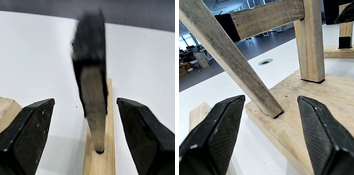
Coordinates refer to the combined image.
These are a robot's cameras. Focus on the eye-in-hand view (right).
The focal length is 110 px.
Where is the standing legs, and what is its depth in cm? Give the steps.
Position in the image: (312, 39)
Edges: (296, 42), (322, 40)
Size in the image = sqrt((322 - 296)^2 + (42 - 40)^2) = 26 px
Real size: about 3.8 cm
Depth = focal length * real size / size in the image = 110 * 3.8 / 26 = 16.1 cm
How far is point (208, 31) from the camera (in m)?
0.088
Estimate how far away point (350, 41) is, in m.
0.256
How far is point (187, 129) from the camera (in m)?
0.219
